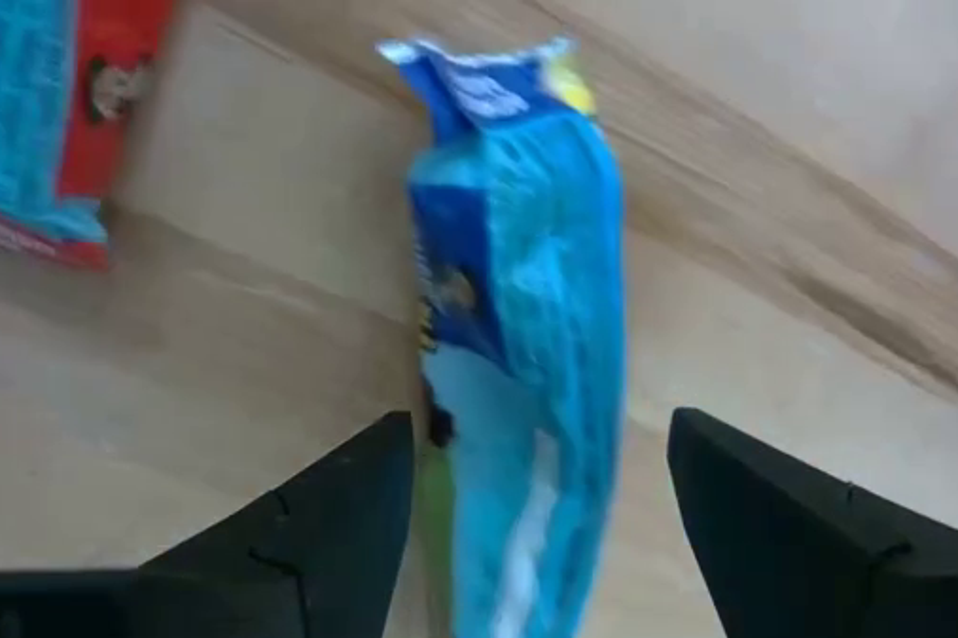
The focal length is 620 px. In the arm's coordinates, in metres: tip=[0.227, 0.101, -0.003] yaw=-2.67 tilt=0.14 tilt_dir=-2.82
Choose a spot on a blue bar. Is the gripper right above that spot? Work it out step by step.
Blue bar: at (521, 360)
Spot straight below the gripper: (558, 442)
Offset right in the picture ≈ -0.009 m
Offset up in the picture ≈ 0.022 m
Picture right, in the arm's axes = (cos(yaw), sin(yaw)) = (cos(-2.67), sin(-2.67)) = (-0.891, -0.454)
Picture up, in the arm's axes = (-sin(yaw), cos(yaw)) = (0.454, -0.891)
Move = offset right × picture right + offset up × picture up = -0.009 × (-0.891, -0.454) + 0.022 × (0.454, -0.891) = (0.018, -0.016) m
New position = tip + move = (0.227, 0.101) + (0.018, -0.016) = (0.245, 0.085) m
Length of the move = √(0.018² + (-0.016)²) = 0.024 m
Lined up (within 0.02 m)? 0.024 ≥ 0.02, so no
